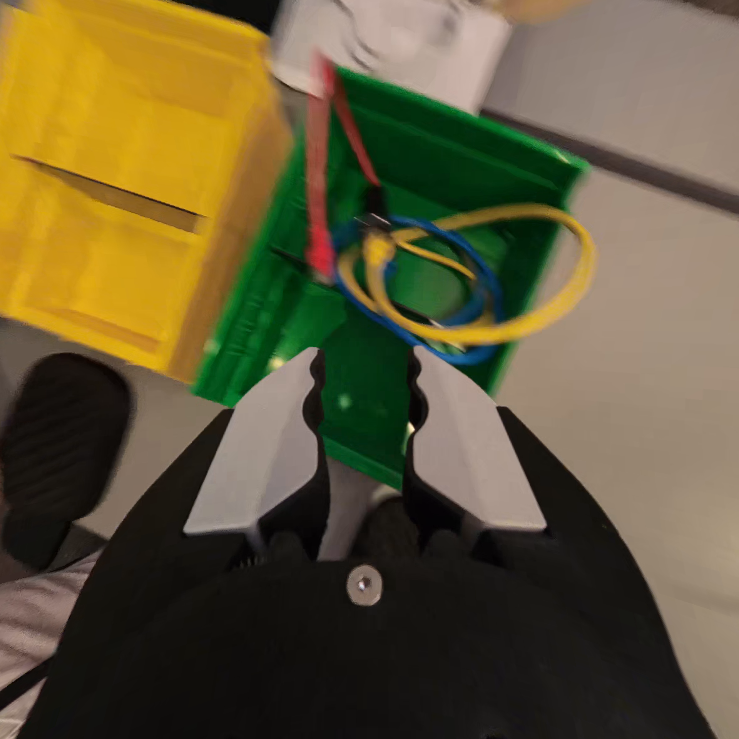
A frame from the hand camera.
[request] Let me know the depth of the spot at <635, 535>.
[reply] 31 cm
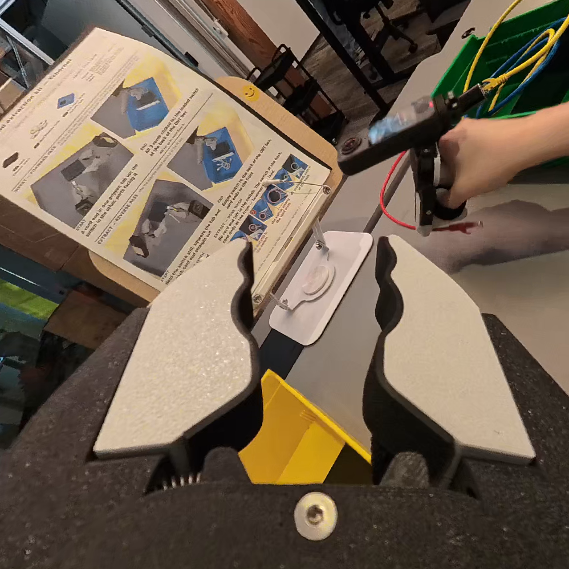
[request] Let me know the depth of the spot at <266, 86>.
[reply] 250 cm
